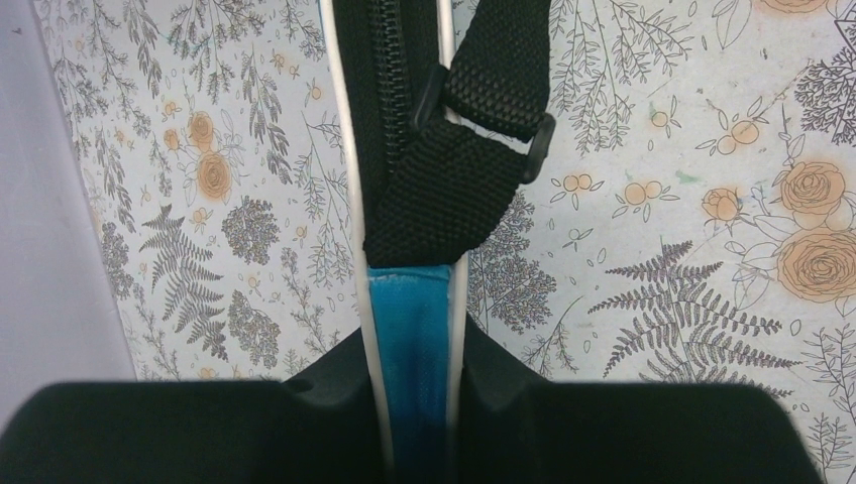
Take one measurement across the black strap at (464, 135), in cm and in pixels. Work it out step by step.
Actual span ≈ 2.7 cm
Edge pixels: (416, 113), (538, 169)
Span in the image = √((538 − 416)² + (169 − 113)²) = 134 px
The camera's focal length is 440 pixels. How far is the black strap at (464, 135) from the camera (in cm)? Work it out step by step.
Depth = focal length × actual span / span in the image = 440 × 2.7 / 134 = 8.9 cm
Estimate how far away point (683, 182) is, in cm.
24.3
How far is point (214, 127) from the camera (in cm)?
36.6
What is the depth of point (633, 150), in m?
0.250
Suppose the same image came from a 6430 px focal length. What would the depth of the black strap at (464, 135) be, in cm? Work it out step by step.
Depth = focal length × actual span / span in the image = 6430 × 2.7 / 134 = 129.6 cm
